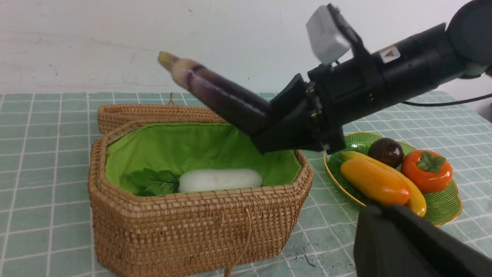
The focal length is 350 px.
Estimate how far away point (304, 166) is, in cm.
45.0
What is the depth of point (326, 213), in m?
0.589
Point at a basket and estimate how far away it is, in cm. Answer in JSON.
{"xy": [183, 234], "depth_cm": 38.2}
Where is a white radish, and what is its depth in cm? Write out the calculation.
Location: (200, 180)
Edges: (179, 181), (261, 176)
Apparent span = √((261 - 179)² + (181 - 176)²) = 82 px
True span ≈ 11.9 cm
Distance = focal length × true span / apparent span = 350 × 11.9 / 82 = 50.8 cm
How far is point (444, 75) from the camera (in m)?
0.318
